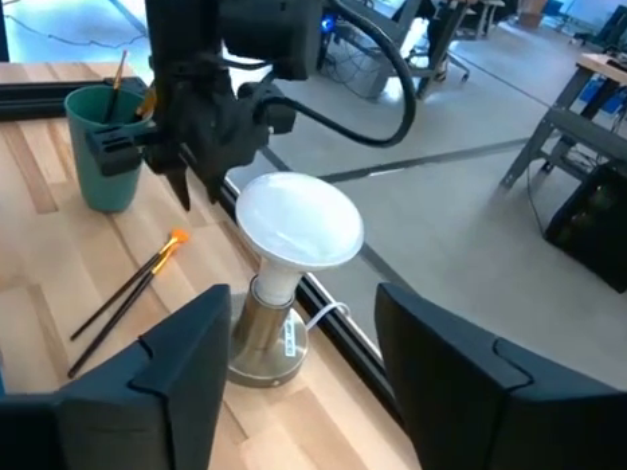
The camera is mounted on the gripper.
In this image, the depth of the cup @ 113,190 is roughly 18.4 in.
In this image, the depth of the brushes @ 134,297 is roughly 16.1 in.
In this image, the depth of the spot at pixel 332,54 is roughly 141.1 in.
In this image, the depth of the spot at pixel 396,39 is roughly 124.7 in.
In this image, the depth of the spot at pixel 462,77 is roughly 176.7 in.
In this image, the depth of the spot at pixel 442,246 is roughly 87.1 in.
